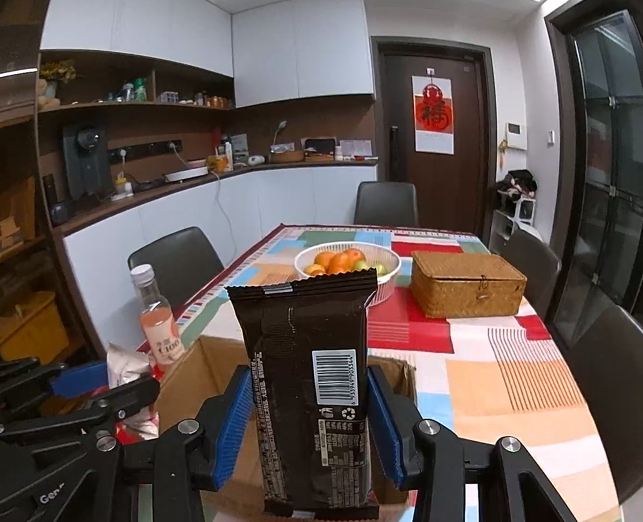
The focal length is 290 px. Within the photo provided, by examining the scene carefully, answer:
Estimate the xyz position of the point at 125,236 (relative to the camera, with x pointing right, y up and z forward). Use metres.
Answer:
(-0.778, 0.121, 0.968)

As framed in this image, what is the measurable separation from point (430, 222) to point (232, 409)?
8.473 feet

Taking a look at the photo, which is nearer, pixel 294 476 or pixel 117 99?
pixel 294 476

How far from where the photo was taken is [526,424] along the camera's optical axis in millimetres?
293

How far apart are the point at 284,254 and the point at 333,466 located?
88.1cm

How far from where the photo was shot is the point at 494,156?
1913 mm

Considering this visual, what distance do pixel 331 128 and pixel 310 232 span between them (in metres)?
1.323

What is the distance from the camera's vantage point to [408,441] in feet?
0.214

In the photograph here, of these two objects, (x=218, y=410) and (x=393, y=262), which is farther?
(x=393, y=262)

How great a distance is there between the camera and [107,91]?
1048 millimetres

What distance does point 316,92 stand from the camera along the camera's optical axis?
5.819 feet

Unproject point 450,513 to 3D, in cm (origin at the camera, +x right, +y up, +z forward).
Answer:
(2.8, -5.1, 3.8)

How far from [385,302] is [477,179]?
211.3cm

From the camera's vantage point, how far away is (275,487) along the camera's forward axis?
88 mm

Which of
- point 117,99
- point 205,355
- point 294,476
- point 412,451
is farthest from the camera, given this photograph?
point 117,99

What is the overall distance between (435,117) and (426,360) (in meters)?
2.257

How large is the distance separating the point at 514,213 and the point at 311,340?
2229 mm

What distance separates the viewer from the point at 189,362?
0.897 ft

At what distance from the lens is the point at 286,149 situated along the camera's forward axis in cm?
218.9

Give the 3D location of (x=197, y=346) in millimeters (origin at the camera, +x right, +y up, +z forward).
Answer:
(-138, -92, 290)

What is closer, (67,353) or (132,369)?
(132,369)

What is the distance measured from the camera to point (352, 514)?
8.1 cm

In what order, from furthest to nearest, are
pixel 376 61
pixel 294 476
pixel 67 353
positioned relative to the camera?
pixel 376 61, pixel 67 353, pixel 294 476
